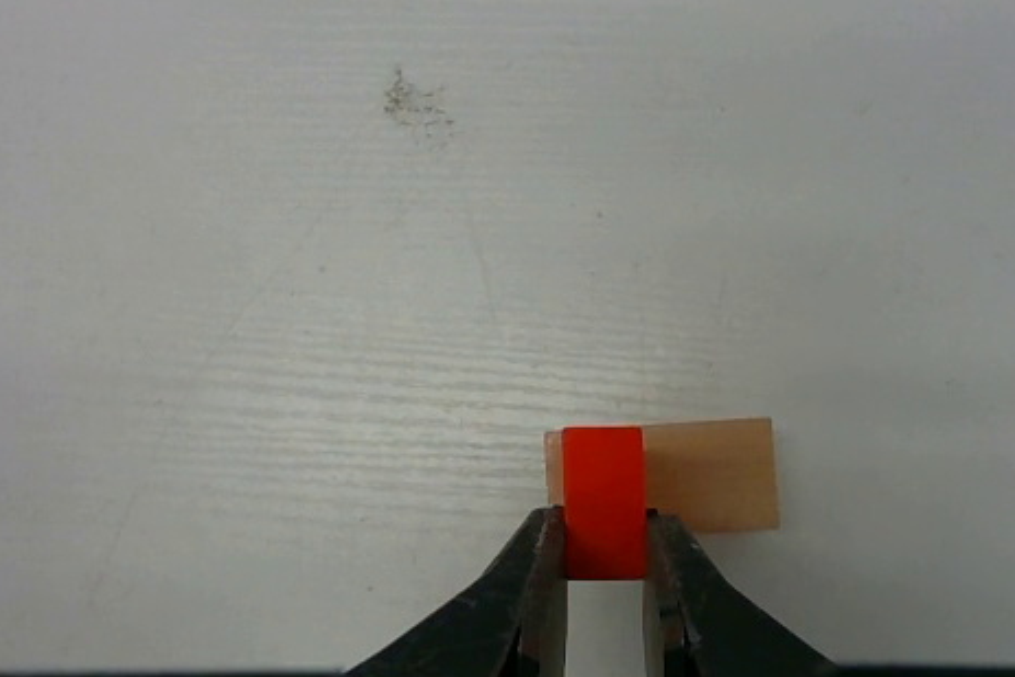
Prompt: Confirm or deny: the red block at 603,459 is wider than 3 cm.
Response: no

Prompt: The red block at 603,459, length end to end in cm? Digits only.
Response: 2.4

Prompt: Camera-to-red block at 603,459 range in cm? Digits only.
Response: 13.9

